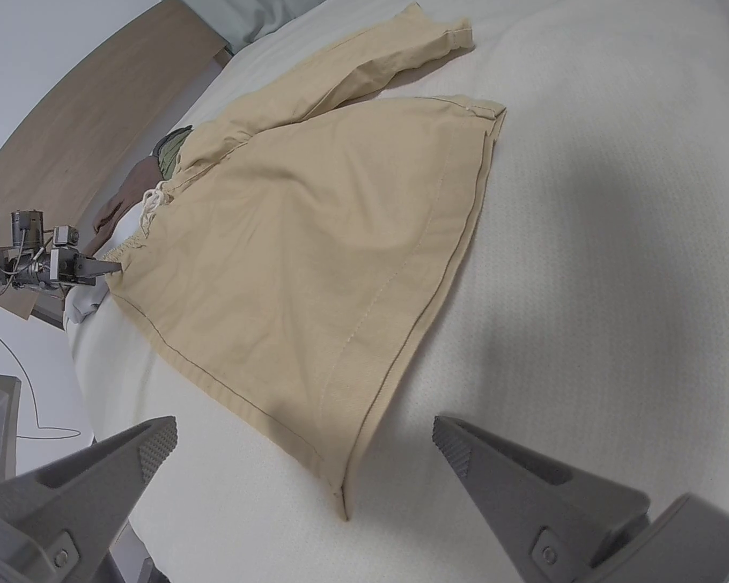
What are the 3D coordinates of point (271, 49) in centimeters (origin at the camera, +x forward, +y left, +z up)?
(62.3, 23.8, 72.0)

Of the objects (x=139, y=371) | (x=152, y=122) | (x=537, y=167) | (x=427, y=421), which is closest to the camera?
(x=427, y=421)

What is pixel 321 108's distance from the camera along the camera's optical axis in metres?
0.22

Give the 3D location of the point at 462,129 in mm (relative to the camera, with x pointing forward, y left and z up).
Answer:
(152, -62, 95)

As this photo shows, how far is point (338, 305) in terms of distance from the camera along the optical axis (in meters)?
0.13

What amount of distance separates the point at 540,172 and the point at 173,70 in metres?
1.42

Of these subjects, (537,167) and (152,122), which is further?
(152,122)

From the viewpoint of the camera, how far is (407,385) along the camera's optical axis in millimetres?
112

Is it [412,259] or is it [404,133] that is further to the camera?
[404,133]

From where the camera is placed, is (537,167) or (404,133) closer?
(537,167)

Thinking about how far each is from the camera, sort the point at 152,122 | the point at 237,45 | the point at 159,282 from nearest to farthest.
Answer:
the point at 159,282
the point at 152,122
the point at 237,45

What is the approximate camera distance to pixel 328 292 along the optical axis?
5.54 inches

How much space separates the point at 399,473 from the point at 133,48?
1.49 metres

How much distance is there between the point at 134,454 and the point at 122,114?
49.29 inches

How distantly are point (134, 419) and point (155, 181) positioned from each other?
1.530ft

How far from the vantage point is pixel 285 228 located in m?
0.17

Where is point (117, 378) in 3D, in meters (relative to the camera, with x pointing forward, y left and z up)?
(0.220, 0.262, -0.100)

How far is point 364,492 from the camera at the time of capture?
0.10m

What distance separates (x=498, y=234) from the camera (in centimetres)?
12.2

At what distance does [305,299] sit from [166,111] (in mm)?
1262

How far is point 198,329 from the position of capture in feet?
0.57

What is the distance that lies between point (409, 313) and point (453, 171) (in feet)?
0.28

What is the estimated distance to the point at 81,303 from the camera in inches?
13.55
